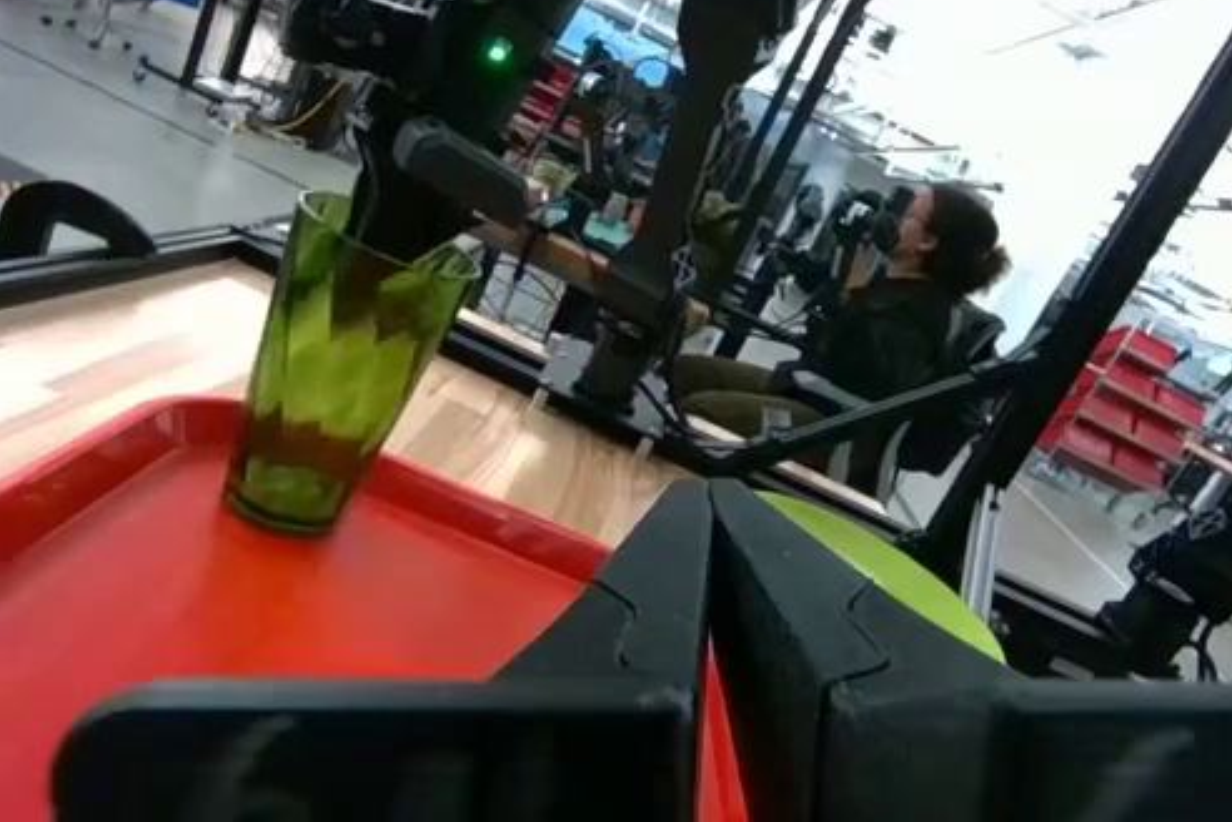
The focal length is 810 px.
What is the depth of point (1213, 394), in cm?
498.2
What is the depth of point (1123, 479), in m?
5.106
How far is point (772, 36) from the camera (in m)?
0.591
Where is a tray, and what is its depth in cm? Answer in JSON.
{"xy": [86, 585], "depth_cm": 32.1}
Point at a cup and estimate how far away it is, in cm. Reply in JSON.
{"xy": [364, 306], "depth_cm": 36.4}
